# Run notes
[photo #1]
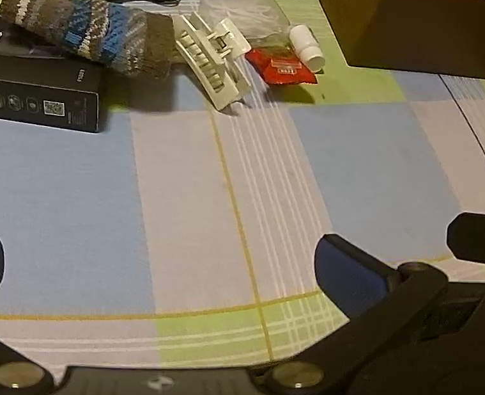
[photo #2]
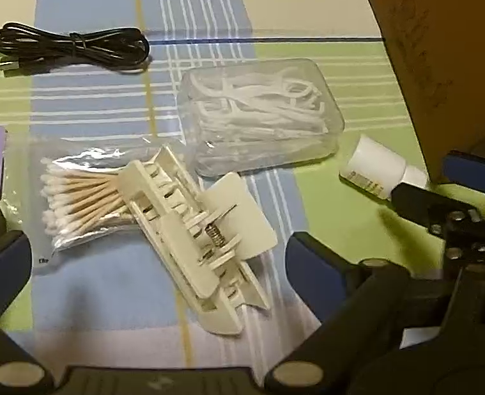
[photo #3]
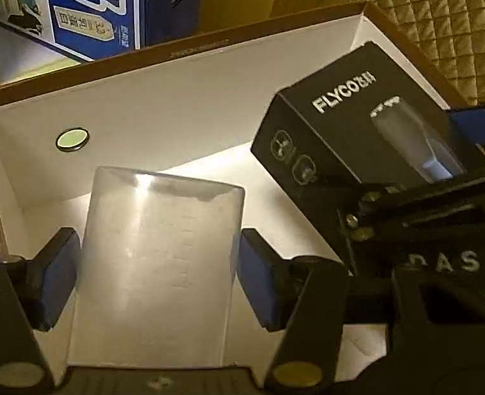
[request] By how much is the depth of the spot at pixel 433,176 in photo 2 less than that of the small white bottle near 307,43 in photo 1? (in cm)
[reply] 16.3 cm
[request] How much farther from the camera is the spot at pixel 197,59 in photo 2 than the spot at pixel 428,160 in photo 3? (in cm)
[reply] 8.9 cm
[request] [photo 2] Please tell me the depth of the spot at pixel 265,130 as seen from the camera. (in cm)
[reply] ~25.2 cm
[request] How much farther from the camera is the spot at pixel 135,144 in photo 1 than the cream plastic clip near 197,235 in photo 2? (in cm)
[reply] 18.1 cm
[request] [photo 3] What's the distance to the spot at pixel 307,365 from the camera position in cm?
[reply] ~6.9 cm
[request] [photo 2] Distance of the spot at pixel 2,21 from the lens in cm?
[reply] ~26.4 cm
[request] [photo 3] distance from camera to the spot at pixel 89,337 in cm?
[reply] ~13.0 cm
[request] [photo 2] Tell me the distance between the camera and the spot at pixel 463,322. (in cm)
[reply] ~7.8 cm
